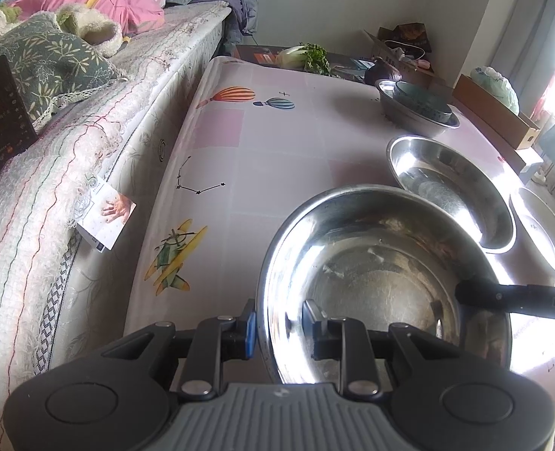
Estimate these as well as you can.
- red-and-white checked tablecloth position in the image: not in the image
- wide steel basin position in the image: (451, 185)
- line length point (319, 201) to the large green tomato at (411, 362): not in the image
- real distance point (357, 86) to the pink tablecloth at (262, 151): 13.7 inches
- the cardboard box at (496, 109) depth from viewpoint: 31.6 inches
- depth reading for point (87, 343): 8.3 inches
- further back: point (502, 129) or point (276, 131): point (502, 129)
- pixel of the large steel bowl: (384, 284)
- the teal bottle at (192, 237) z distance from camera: not found
